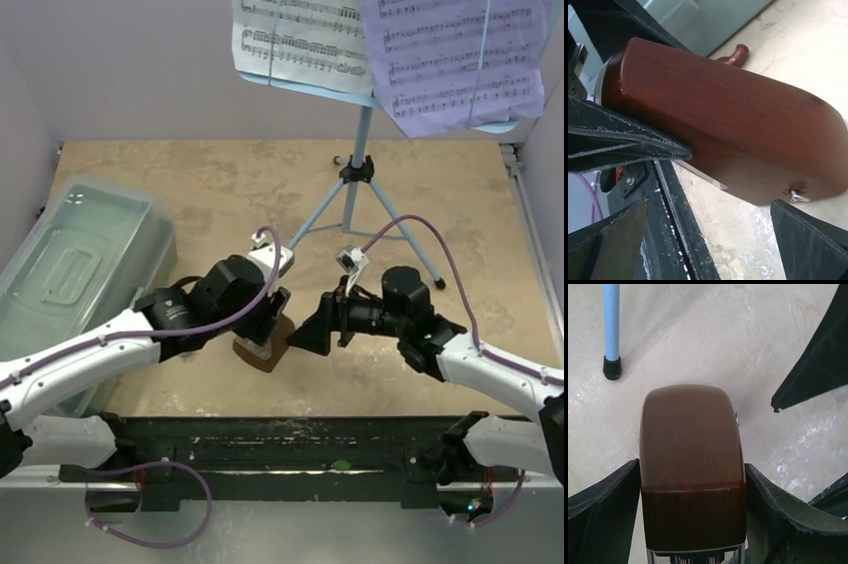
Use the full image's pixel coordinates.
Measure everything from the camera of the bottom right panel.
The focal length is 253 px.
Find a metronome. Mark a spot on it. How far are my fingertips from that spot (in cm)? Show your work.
Where the fingertips would meet: at (692, 466), depth: about 14.8 cm
Metronome: at (692, 464), depth: about 11.4 cm
Ahead = object depth - fingertip depth = 11.4 - 14.8 = -3.4 cm
Right of the fingertips: about 0.2 cm
Down from the fingertips: about -0.7 cm
Straight-line distance = sqrt(ahead^2 + right^2 + down^2) = sqrt((-3.4)^2 + 0.2^2 + (-0.7)^2) = 3.5 cm
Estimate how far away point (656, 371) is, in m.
0.289
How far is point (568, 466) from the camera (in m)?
0.287
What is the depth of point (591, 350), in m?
0.285
